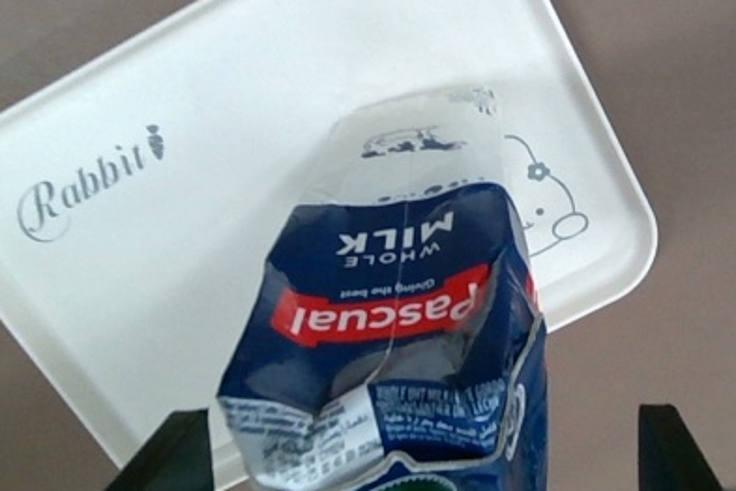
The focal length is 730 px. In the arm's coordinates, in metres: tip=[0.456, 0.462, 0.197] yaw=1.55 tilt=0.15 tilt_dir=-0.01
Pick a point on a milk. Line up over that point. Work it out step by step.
Milk: at (401, 357)
Going straight down, the gripper lands at: (425, 418)
Error right in the image ≈ -0.004 m
Error up in the image ≈ 0.015 m
Image right, in the arm's axes = (cos(yaw), sin(yaw)) = (cos(1.55), sin(1.55)) = (0.021, 1.000)
Image up, in the arm's axes = (-sin(yaw), cos(yaw)) = (-1.000, 0.021)
Move = error right × image right + error up × image up = -0.004 × (0.021, 1.000) + 0.015 × (-1.000, 0.021) = (-0.015, -0.004) m
New position = tip + move = (0.456, 0.462) + (-0.015, -0.004) = (0.441, 0.458) m
Length of the move = √((-0.015)² + (-0.004)²) = 0.016 m
Lined up before moving (within 0.02 m)? 0.016 < 0.02, so yes
